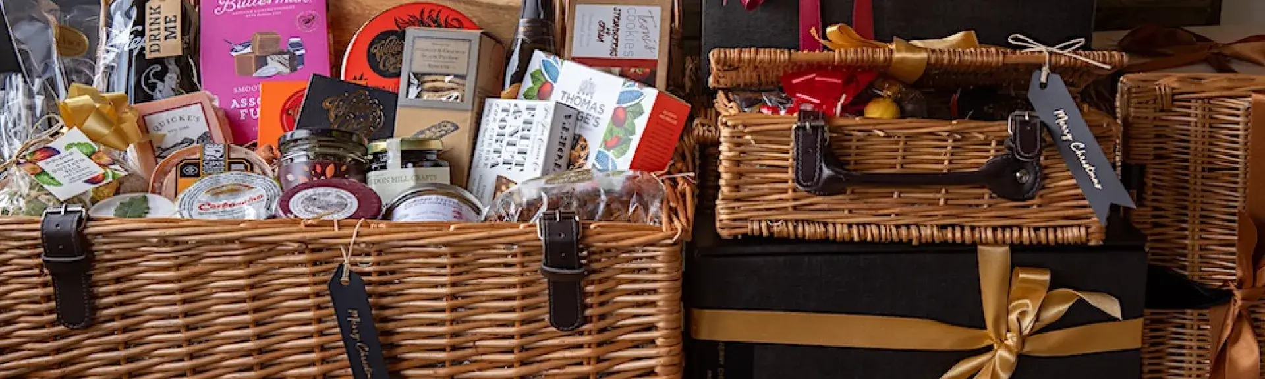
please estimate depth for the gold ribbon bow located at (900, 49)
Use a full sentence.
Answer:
The gold ribbon bow located at (900, 49) appears at a camera distance of 78.9 cm.
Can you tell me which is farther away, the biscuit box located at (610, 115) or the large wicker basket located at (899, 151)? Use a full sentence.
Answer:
Between the large wicker basket located at (899, 151) and the biscuit box located at (610, 115), the one that lies farther from the camera is the biscuit box.
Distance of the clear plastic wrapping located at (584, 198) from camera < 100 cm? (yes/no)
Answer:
Yes
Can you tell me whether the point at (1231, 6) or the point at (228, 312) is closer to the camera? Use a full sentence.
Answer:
Of the point at (1231, 6) and the point at (228, 312), the camera is closer to the point at (228, 312).
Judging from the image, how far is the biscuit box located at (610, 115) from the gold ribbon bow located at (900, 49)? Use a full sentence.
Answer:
The direct distance between the biscuit box located at (610, 115) and the gold ribbon bow located at (900, 49) works out to 26.2 cm.
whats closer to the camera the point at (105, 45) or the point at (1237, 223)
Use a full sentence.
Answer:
Of the point at (105, 45) and the point at (1237, 223), the camera is closer to the point at (1237, 223).
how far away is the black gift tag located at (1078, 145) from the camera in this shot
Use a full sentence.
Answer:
In camera coordinates, the black gift tag located at (1078, 145) has a depth of 73.5 cm.
